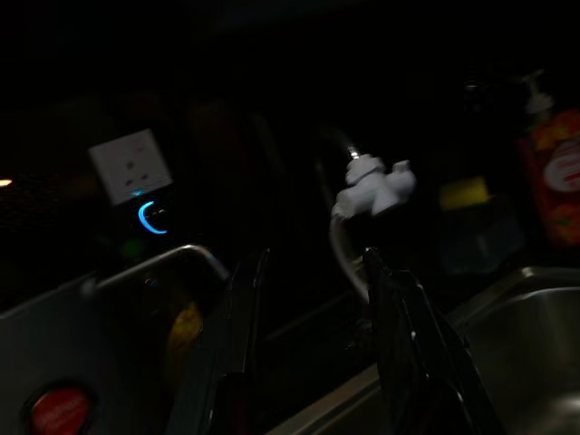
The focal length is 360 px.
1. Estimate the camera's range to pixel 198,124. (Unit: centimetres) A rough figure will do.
55cm.
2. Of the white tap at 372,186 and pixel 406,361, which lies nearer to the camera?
Pixel 406,361.
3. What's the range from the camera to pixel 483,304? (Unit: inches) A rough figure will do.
22in.
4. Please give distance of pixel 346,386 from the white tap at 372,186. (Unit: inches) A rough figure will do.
11in.
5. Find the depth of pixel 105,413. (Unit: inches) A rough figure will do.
12in.
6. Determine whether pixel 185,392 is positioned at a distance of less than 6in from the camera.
Yes.
